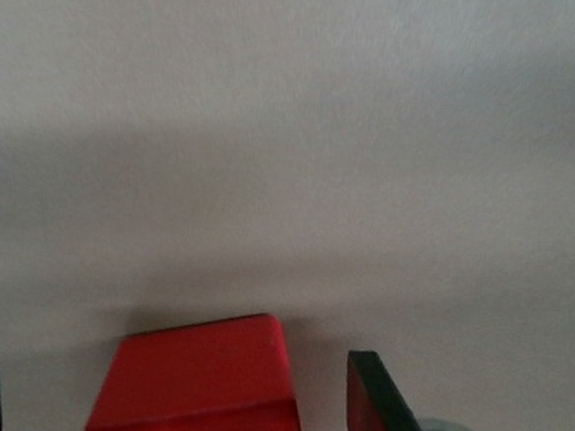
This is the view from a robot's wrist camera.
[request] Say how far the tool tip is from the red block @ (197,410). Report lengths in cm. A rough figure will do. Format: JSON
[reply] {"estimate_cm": 3}
